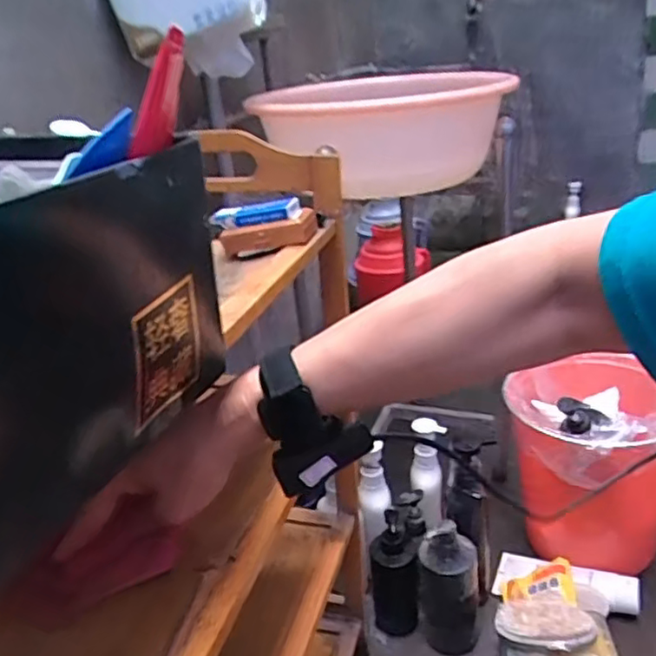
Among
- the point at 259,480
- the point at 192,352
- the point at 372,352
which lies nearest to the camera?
the point at 192,352

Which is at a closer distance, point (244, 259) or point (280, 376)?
point (280, 376)

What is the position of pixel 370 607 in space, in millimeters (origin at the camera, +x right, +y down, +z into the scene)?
(64, 417, 942)

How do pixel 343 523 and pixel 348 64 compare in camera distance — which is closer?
pixel 343 523

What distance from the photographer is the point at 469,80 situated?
103.7 cm

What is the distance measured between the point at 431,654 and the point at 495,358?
2.170 feet

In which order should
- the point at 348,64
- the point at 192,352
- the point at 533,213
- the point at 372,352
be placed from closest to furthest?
the point at 192,352
the point at 372,352
the point at 348,64
the point at 533,213

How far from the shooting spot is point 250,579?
17.37 inches

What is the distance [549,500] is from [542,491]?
1.8cm

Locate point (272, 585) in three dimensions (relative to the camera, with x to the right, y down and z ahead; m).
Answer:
(-0.060, 0.275, 0.679)

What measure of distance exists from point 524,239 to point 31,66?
0.575 metres

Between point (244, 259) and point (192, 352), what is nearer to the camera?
point (192, 352)

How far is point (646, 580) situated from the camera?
929mm

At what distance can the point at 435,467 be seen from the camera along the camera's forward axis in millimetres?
976

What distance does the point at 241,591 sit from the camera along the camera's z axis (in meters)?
0.434

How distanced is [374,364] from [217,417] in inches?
4.18

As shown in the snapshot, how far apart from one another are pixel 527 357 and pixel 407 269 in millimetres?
1103

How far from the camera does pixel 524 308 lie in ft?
1.149

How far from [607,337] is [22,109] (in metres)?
0.622

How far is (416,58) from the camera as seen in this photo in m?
1.977

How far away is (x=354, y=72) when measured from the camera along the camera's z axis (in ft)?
6.211

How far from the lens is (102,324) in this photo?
400mm

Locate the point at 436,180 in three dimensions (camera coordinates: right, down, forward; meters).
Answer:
(0.157, -0.211, 0.912)
